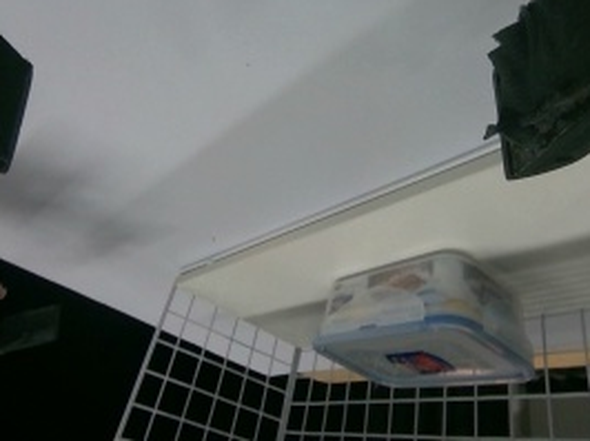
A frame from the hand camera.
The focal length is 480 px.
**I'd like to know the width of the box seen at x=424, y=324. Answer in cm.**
approximately 12.6 cm

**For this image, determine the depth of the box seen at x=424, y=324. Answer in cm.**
approximately 26.4 cm

